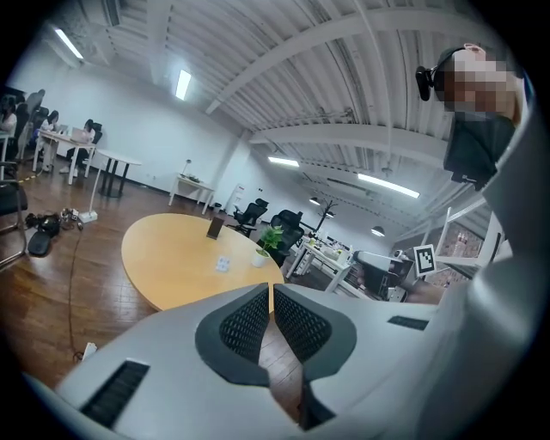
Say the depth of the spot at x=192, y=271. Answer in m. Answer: 0.511 m
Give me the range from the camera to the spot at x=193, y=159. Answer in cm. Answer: 339.0 cm
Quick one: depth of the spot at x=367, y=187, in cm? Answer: 320.7 cm
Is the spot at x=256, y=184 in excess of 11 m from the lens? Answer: no
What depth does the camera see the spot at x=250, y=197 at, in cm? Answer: 534.4 cm
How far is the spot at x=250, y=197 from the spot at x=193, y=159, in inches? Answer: 102.9 in
